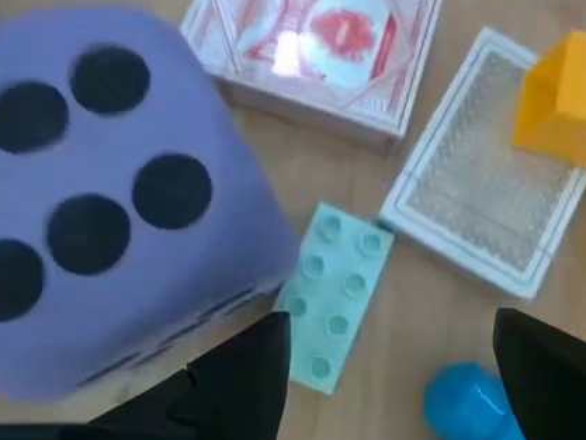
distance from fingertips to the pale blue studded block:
0.058 m
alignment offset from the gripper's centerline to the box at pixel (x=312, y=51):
0.024 m to the left, then 0.066 m up
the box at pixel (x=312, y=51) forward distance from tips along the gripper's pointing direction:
0.088 m
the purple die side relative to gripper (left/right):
left
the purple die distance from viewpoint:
0.095 m
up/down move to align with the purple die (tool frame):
0.026 m up
